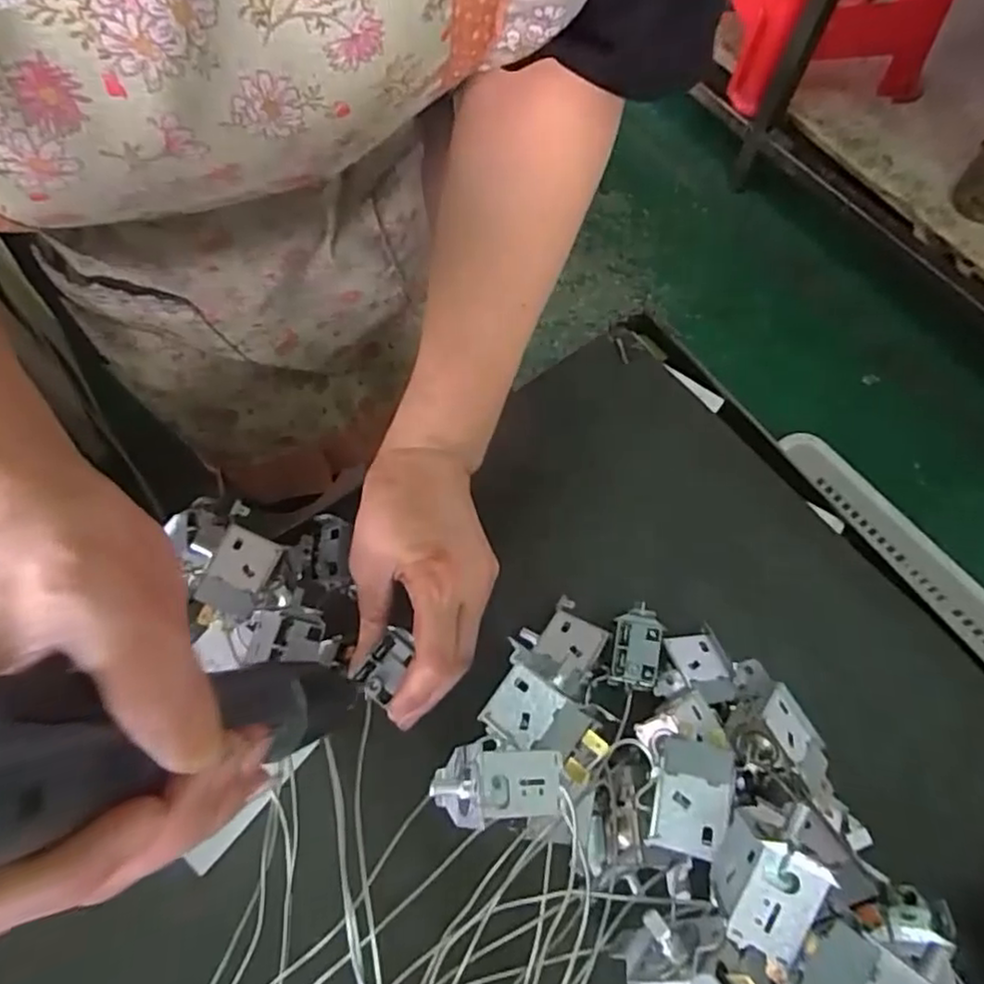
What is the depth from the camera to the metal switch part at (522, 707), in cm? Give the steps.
Edge pixels: (542, 678), (501, 739)
True size parallel to the image plane ≈ 3.3 cm
Size in the image = sqrt((542 - 501)^2 + (739 - 678)^2) = 73 px
Focal length ≈ 670 px
Distance from the camera = focal length * true size / size in the image = 670 * 3.3 / 73 = 30.3 cm
